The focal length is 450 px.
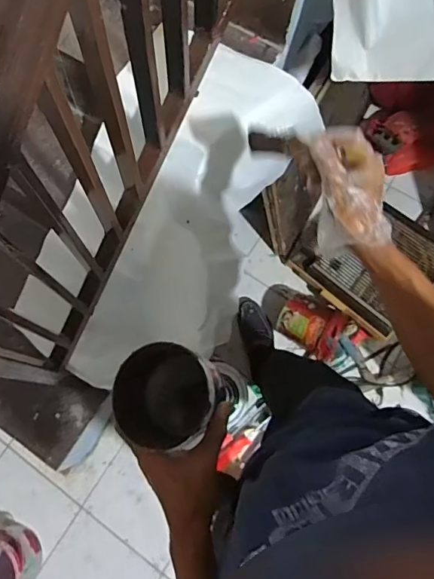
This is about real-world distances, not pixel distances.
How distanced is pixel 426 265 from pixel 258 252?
0.562 metres

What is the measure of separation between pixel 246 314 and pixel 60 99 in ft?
3.746

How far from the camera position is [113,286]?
1.011 metres

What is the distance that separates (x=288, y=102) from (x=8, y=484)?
1367 mm

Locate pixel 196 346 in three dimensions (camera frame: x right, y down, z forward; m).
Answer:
(-0.053, 0.135, 1.108)

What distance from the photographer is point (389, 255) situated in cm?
53.8

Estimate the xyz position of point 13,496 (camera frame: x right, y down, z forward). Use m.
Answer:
(-0.629, 0.631, 1.407)

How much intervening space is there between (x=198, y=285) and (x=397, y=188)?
3.595ft

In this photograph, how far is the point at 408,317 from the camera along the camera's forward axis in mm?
539

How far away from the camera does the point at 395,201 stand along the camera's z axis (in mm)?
1742

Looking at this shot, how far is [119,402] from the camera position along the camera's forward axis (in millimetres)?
476

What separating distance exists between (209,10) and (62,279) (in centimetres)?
66.5

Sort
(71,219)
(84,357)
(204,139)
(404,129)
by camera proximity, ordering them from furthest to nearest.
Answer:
(404,129)
(84,357)
(71,219)
(204,139)

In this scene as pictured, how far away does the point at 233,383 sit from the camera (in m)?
1.319

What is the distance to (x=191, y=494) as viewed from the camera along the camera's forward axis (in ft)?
1.633

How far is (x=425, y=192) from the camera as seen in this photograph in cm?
180.7

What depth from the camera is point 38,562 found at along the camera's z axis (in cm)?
137.2

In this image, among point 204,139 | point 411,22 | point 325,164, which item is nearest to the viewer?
point 325,164

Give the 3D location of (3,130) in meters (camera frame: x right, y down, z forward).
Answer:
(-0.223, -0.165, 0.438)

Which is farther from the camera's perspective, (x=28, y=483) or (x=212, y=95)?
(x=28, y=483)

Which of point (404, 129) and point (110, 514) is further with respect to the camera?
point (404, 129)

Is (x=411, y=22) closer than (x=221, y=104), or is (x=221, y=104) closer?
(x=411, y=22)

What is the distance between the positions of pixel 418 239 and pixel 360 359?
0.453 meters
